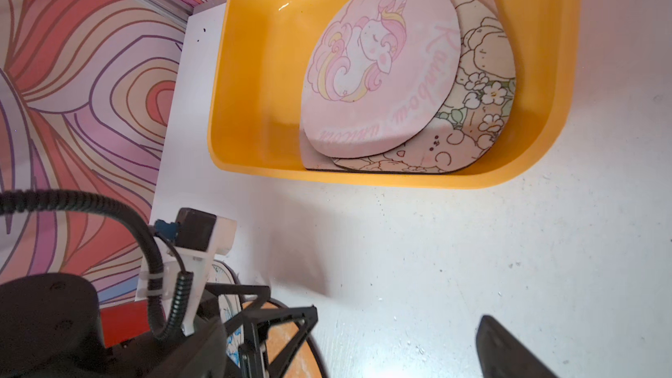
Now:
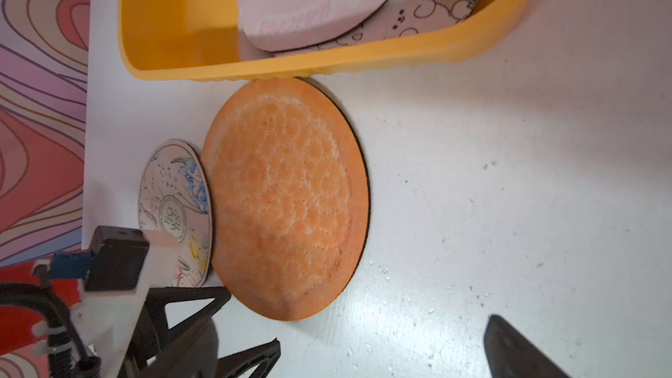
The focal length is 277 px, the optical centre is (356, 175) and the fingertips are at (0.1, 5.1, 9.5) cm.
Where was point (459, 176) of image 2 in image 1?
[488, 272]
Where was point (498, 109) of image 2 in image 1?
[520, 217]
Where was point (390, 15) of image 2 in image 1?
[427, 138]
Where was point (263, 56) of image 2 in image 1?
[323, 162]
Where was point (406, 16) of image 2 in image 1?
[440, 141]
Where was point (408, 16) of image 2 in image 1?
[441, 141]
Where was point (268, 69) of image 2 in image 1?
[331, 181]
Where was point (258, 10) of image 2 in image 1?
[319, 122]
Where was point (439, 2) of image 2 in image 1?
[467, 133]
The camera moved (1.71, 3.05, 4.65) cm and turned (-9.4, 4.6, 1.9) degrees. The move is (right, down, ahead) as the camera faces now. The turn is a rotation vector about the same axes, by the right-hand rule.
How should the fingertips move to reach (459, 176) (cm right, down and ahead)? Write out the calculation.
Same point in image 1: (488, 272)
Lens distortion: small, but non-square pixels can throw off triangulation
Depth ≈ 18.9 cm
Right of the camera = (x - centre x) · depth / focal length = (459 - 356) · 18.9 / 277 = 7.0 cm
Down from the camera = (y - centre y) · depth / focal length = (176 - 175) · 18.9 / 277 = 0.1 cm
From the fingertips = (right, down, depth) - fingertips = (7.0, 0.1, 18.9) - (0.1, 5.1, 9.5) = (6.9, -5.0, 9.4) cm
Between the fingers? no
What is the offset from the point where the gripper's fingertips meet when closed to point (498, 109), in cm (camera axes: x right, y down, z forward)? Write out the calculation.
Same point in image 1: (520, 217)
Lens distortion: small, but non-square pixels can throw off triangulation
Depth ≈ 17.7 cm
Right of the camera ≈ 9.1 cm
Down from the camera ≈ -3.9 cm
From the fingertips = (right, down, depth) - fingertips = (9.1, -3.9, 17.7) - (0.1, 5.1, 9.5) = (9.0, -9.0, 8.2) cm
Between the fingers? no
